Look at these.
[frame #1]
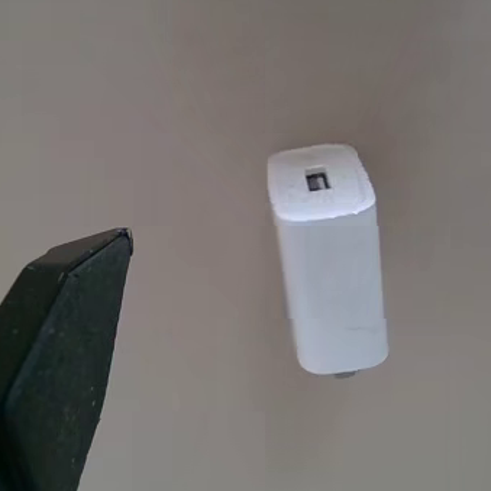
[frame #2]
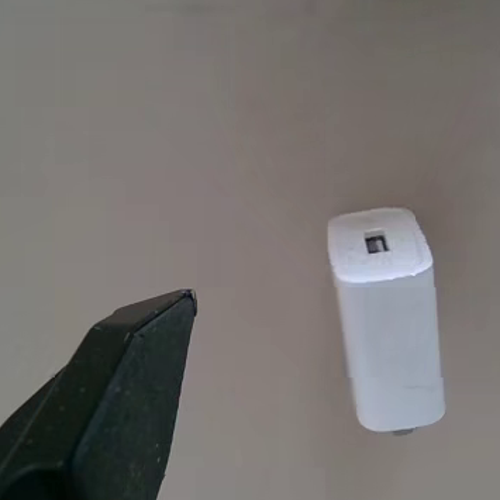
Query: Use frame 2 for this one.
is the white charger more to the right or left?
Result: right
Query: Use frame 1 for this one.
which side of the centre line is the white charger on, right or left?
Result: right
